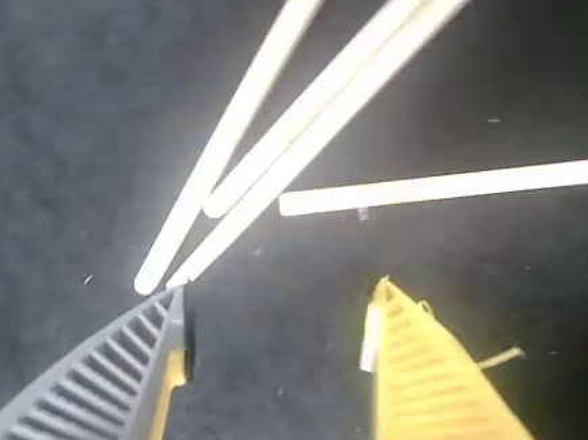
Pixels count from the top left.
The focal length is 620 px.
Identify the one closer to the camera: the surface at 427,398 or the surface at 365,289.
the surface at 427,398
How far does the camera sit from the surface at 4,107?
16 cm
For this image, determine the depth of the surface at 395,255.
16 cm
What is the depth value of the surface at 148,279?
17 cm
